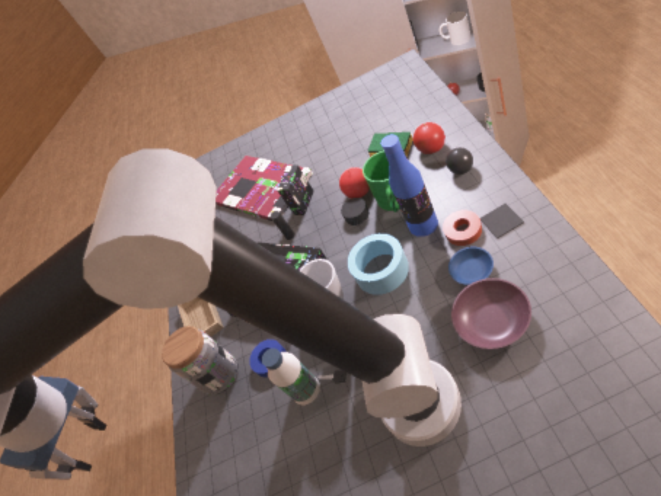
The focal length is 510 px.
### Is the spot at pixel (438, 160) nearer to the camera than the bowl @ (491, 313), or the other way round?
the bowl @ (491, 313)

### closer one? the spot at pixel (73, 281) / the box @ (296, 189)
the spot at pixel (73, 281)

### camera to the cap @ (354, 211) distance pls
107.0 centimetres

### I'd like the distance from the camera to the ball @ (459, 160).
100.9 centimetres

### Give me the depth of the spot at pixel (482, 262).
90.4 centimetres

### what depth is the spot at pixel (318, 271) at
97.8 centimetres

### Find the depth of the spot at pixel (101, 329).
260.1 centimetres

